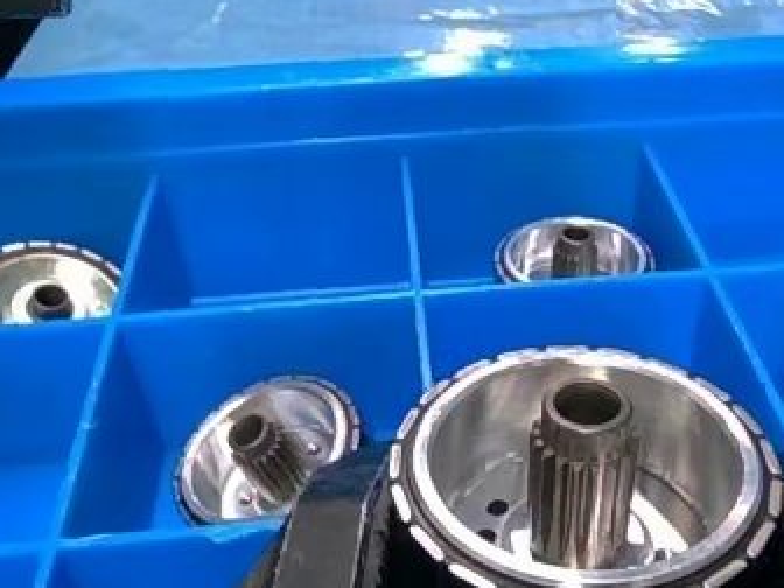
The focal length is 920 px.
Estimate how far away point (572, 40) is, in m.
0.356
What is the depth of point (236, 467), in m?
0.155
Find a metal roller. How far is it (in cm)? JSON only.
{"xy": [589, 498], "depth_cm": 7.9}
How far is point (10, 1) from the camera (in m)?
0.148
